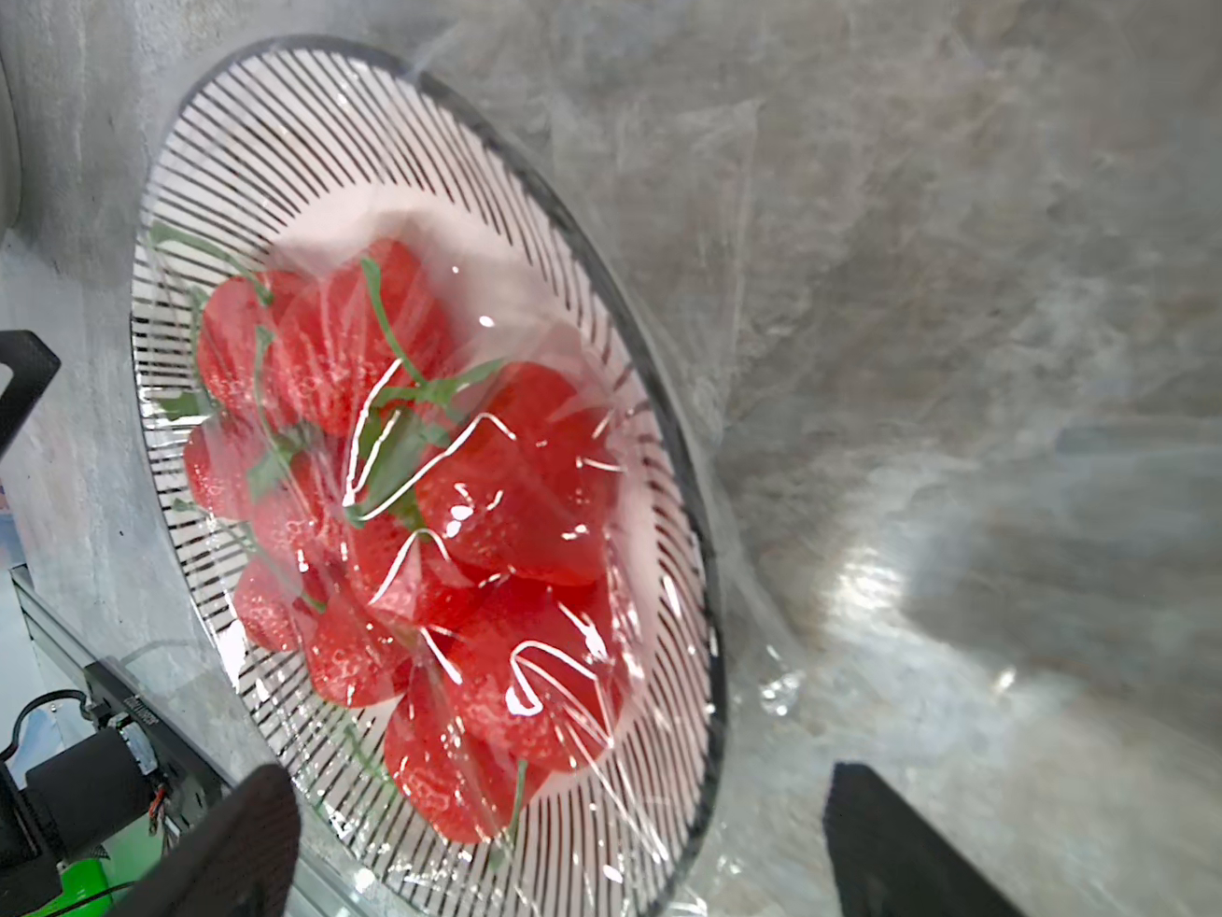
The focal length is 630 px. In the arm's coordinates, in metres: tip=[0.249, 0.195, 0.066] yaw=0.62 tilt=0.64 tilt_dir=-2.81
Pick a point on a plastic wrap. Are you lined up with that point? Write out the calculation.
Plastic wrap: at (459, 550)
Spot straight below the gripper: (728, 622)
Gap right in the image: about -0.050 m
Gap up in the image: about 0.015 m
Image right, in the arm's axes = (cos(yaw), sin(yaw)) = (cos(0.62), sin(0.62)) = (0.814, 0.581)
Image up, in the arm's axes = (-sin(yaw), cos(yaw)) = (-0.581, 0.814)
Move = gap right * image right + gap up * image up = -0.050 * (0.814, 0.581) + 0.015 * (-0.581, 0.814) = (-0.049, -0.017) m
Goal = tip + move = (0.249, 0.195) + (-0.049, -0.017) = (0.200, 0.178) m
Distance to move = sqrt((-0.049)^2 + (-0.017)^2) = 0.052 m
Lined up (within 0.02 m)? 0.052 >= 0.02, so no
